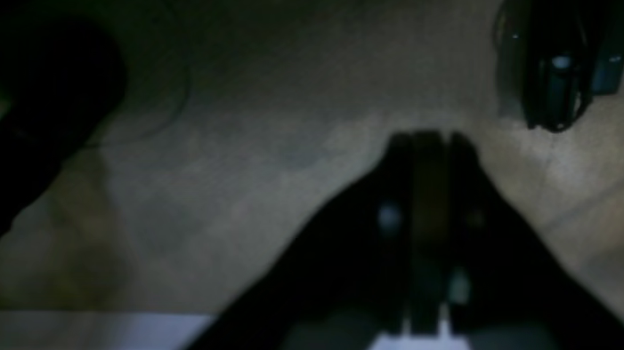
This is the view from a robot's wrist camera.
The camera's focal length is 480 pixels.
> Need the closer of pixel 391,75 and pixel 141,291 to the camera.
Comparing how far pixel 391,75 and pixel 141,291 are from the camera, the nearer is pixel 391,75.
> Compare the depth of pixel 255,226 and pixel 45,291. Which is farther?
Looking at pixel 255,226 and pixel 45,291, the one further back is pixel 45,291.
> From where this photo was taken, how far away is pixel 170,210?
Pixel 170,210 appears at a camera distance of 36.9in.
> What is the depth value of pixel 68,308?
From the viewpoint of this photo, pixel 68,308 is 48.6in away.
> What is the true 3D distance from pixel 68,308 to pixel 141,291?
Between pixel 68,308 and pixel 141,291, the distance is 8.4in.
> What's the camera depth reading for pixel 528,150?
Pixel 528,150 is at a depth of 27.4in.
